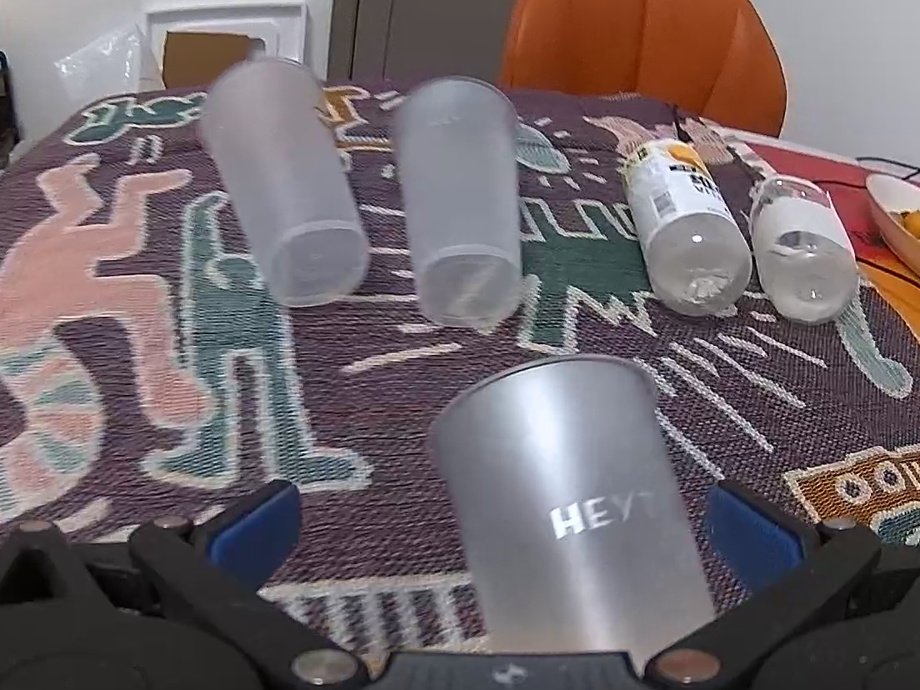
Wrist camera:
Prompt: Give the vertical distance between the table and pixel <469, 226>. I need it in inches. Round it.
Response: 2

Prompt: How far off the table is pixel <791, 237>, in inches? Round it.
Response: 2

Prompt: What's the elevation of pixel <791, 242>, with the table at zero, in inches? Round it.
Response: 2

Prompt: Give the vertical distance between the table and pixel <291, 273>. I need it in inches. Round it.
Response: 1

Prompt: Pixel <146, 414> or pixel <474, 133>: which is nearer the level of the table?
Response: pixel <146, 414>

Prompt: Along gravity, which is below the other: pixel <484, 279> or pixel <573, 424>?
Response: pixel <484, 279>

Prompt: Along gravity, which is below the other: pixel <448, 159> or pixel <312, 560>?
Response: pixel <312, 560>

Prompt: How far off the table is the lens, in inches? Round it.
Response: 8

